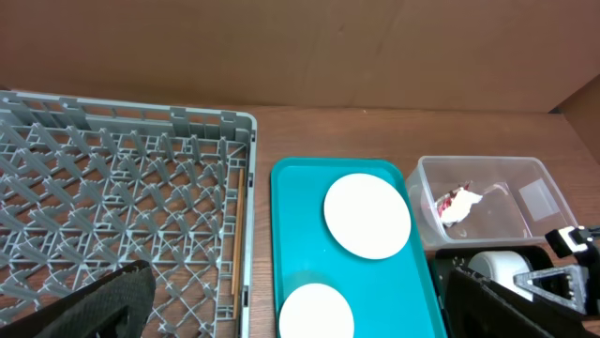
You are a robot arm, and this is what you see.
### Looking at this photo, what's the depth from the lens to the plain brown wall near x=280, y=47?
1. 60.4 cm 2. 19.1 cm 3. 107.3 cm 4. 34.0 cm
1. 60.4 cm

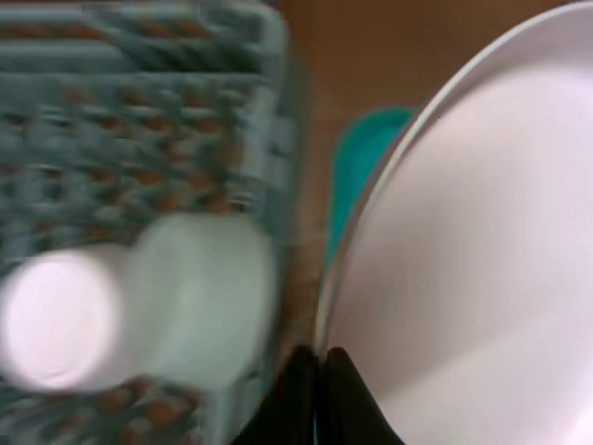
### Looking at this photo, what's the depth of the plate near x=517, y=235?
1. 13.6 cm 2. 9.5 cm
1. 13.6 cm

